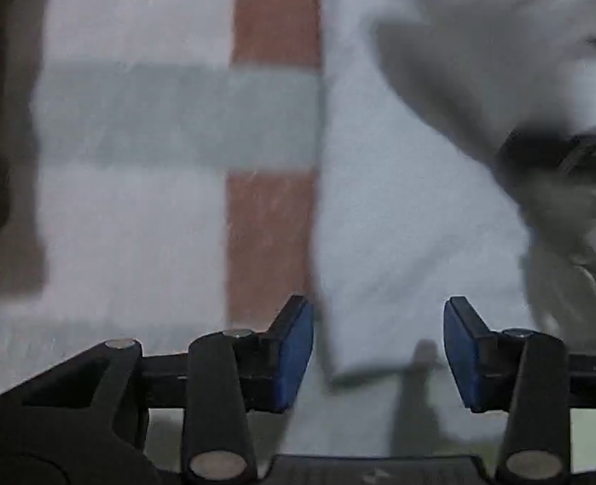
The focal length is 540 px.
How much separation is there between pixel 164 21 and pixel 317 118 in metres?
0.10

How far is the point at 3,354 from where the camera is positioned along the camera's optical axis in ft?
0.58

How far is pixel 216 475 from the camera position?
6.6 cm

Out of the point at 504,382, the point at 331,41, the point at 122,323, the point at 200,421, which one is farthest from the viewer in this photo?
the point at 331,41

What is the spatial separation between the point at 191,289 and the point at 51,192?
0.07m

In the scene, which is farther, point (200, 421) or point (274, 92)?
point (274, 92)

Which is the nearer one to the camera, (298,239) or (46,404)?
(46,404)

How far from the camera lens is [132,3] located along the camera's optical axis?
0.27 metres

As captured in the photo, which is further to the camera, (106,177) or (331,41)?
(331,41)

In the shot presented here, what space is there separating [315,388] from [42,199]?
0.13 meters

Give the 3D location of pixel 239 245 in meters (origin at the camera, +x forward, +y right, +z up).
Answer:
(0.215, -0.023, -0.001)

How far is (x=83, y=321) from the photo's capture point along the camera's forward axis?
0.19 metres

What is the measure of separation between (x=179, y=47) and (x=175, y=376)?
205mm

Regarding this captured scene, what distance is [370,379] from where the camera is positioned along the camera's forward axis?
0.20m

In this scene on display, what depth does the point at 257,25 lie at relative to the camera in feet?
0.90

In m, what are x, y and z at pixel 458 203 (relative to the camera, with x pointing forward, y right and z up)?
(0.217, 0.067, 0.016)

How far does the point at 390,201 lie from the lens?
0.22 metres

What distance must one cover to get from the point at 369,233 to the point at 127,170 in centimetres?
10.5

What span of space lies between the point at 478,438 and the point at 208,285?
0.12 m

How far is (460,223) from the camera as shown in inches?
8.40

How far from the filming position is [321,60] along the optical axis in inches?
10.65

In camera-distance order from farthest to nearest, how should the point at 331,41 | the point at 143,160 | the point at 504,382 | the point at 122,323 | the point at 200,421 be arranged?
1. the point at 331,41
2. the point at 143,160
3. the point at 122,323
4. the point at 504,382
5. the point at 200,421

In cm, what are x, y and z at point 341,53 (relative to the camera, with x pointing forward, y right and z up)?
(25.5, 2.1, 9.3)
